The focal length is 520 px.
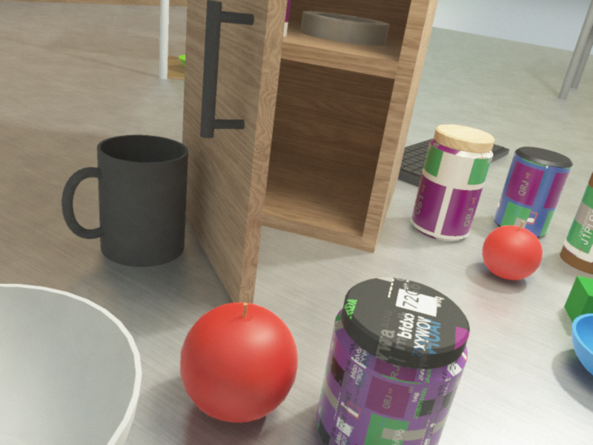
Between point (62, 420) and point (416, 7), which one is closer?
point (62, 420)

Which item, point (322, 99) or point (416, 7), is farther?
point (322, 99)

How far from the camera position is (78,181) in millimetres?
488

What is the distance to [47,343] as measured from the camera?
0.35 meters

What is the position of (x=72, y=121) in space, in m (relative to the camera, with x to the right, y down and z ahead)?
(-0.395, -0.178, 0.923)

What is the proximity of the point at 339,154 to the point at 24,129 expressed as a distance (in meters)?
0.51

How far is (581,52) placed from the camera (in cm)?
180.1

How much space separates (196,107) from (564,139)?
1070 mm

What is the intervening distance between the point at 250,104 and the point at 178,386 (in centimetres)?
22.2

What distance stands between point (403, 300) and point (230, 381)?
0.12 m

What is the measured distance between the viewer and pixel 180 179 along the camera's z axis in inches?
20.33

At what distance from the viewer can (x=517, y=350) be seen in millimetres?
485

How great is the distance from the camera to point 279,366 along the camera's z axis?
0.34 m

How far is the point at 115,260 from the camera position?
529 millimetres

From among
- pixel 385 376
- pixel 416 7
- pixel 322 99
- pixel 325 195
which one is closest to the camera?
pixel 385 376

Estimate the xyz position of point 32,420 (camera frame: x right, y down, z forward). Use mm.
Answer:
(-169, 127, 336)

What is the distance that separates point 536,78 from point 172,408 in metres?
2.36

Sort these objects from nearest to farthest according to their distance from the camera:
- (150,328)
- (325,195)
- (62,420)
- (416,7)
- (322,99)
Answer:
1. (62,420)
2. (150,328)
3. (416,7)
4. (325,195)
5. (322,99)

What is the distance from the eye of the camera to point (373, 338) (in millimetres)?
301

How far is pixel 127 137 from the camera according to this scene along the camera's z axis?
0.55m

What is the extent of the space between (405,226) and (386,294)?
375mm

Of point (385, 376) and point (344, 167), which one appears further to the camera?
point (344, 167)

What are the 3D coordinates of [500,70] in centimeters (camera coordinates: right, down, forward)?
(93.4, -69.3, 239.3)
